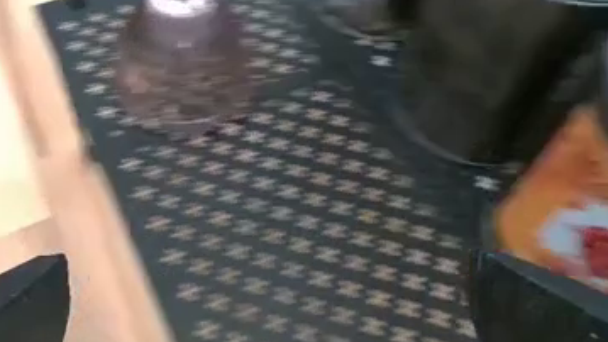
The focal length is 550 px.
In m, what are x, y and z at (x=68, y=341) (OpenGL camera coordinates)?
(-0.143, -0.104, -0.315)

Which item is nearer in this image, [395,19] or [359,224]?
[359,224]

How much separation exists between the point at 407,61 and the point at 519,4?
0.075m

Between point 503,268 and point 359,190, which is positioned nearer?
point 503,268

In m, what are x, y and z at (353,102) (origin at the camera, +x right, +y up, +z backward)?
(0.022, 0.032, -0.266)

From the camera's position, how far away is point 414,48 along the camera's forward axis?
248 mm

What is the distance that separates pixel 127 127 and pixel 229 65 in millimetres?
54

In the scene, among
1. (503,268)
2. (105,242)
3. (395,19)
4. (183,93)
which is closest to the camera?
(503,268)

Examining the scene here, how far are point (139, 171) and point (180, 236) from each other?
0.119 ft

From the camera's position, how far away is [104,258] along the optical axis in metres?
0.348

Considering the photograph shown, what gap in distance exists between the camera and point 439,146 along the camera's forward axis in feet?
0.827

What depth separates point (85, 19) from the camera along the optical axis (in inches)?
10.86

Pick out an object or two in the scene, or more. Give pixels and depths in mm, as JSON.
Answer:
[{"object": "orange label", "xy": [607, 232], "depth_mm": 179}]

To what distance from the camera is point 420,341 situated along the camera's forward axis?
0.675 feet

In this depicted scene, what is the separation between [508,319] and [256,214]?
0.138 m

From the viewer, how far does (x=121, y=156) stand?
0.766 feet

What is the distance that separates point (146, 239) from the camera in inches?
8.39

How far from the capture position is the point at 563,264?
0.655 feet
